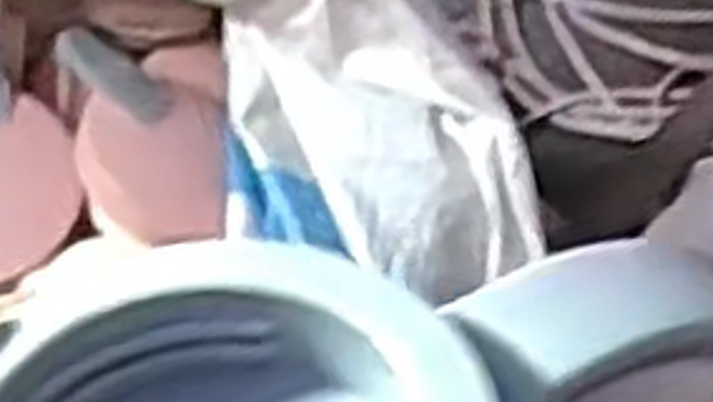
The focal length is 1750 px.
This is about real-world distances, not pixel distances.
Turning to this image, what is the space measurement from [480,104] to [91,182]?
158mm

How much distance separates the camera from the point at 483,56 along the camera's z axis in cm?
138.9

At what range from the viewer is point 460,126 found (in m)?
0.680

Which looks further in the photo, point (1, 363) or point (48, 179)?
point (48, 179)

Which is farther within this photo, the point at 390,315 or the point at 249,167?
the point at 249,167

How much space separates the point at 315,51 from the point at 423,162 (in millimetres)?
60

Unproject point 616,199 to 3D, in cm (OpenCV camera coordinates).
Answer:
(18.0, -0.1, 120.8)

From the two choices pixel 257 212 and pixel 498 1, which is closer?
pixel 257 212

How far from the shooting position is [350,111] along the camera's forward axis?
681 mm

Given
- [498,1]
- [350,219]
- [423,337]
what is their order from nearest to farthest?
[423,337] → [350,219] → [498,1]

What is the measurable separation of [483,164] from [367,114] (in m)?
0.049

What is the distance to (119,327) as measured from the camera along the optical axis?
25.8 centimetres

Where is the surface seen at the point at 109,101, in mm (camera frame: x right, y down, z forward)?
(-101, -40, 711)

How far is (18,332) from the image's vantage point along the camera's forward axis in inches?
10.12

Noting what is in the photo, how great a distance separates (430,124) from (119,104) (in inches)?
5.08

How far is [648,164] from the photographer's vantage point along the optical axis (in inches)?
48.45

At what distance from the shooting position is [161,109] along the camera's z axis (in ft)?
2.355

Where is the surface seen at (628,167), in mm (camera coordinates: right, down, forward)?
(192, -24, 1235)

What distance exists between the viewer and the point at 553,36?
1.422 meters

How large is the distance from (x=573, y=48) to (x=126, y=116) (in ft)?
2.484

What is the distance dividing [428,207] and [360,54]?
0.073 metres

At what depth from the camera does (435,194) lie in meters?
0.675

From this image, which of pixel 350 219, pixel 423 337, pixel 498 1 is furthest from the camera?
pixel 498 1
